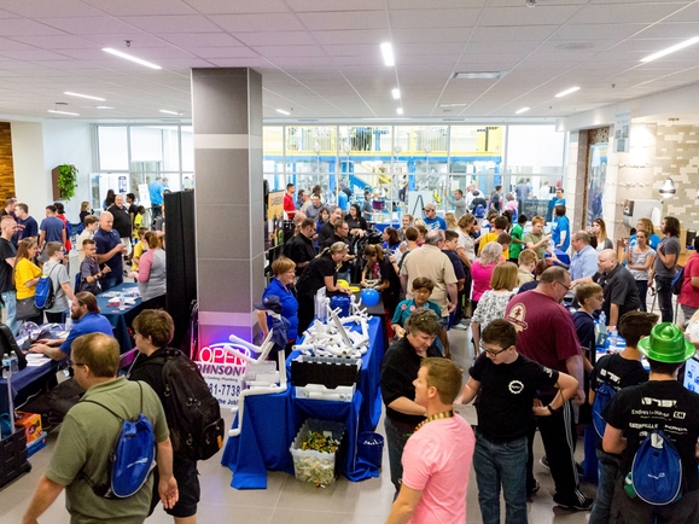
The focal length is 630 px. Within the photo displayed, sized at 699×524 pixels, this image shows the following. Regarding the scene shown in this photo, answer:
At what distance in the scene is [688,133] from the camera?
11.8 metres

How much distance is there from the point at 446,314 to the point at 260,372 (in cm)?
224

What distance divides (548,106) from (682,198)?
3020 millimetres

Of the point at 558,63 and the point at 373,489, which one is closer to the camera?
the point at 373,489

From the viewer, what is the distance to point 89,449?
8.07 feet

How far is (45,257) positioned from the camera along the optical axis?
9270 mm

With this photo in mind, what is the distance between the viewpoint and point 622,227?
38.5ft

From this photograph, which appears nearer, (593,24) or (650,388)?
(650,388)

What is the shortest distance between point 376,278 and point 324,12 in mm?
4083

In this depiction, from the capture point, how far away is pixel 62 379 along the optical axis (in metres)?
6.44

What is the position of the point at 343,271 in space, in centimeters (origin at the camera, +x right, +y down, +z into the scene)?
(-8, 12, 838)

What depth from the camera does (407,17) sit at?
436 cm

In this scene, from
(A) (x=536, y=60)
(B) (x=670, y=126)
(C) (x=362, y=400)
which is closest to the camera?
(C) (x=362, y=400)

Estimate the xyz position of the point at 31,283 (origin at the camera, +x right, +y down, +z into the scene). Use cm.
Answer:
(-328, 22, 643)

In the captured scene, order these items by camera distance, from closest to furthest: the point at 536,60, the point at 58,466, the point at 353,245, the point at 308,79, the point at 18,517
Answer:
the point at 58,466 → the point at 18,517 → the point at 536,60 → the point at 308,79 → the point at 353,245

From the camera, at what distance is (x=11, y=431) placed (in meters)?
4.54

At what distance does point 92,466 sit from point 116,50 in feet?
14.3

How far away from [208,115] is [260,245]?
1546 millimetres

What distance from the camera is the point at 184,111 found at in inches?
549

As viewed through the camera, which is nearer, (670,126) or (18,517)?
(18,517)

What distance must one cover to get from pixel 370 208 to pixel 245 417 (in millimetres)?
11972

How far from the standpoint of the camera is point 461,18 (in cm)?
441

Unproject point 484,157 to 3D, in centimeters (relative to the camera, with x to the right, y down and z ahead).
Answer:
(380, -294, 1796)
